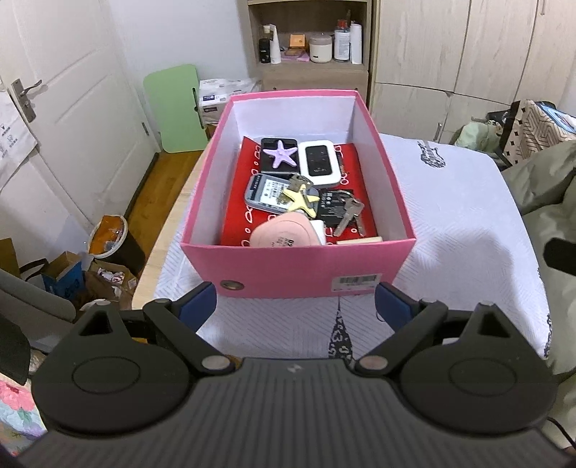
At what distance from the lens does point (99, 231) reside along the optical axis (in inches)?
36.19

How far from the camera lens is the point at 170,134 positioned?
1510 millimetres

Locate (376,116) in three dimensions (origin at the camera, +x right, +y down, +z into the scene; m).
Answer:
(0.369, -0.466, 1.090)

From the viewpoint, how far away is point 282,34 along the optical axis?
1026mm

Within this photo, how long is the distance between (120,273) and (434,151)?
1229mm

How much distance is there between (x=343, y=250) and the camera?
0.691 ft

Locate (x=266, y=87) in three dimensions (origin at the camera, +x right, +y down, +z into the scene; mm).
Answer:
(-113, -573, 1043)

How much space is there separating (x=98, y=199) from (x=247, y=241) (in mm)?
1204

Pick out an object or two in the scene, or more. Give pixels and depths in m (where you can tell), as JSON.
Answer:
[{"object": "grey tin", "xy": [265, 193], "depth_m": 0.355}, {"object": "yellow starfish", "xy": [301, 202], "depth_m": 0.342}, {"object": "pink round case", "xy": [283, 236], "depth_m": 0.280}, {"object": "white door", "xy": [61, 108]}, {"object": "purple starfish", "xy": [280, 154], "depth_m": 0.395}, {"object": "pink box", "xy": [295, 268], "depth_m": 0.234}]

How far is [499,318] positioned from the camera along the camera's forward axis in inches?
2.75

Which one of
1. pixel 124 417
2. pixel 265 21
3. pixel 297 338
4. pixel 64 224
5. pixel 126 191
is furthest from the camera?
pixel 126 191

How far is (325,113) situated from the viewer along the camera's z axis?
1.336ft

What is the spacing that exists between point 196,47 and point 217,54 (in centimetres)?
12.6

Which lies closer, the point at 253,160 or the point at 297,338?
the point at 297,338

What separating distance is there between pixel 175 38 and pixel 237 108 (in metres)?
1.149

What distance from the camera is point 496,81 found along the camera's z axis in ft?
2.644

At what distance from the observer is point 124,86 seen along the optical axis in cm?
115.7

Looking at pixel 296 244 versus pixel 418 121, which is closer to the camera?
pixel 296 244
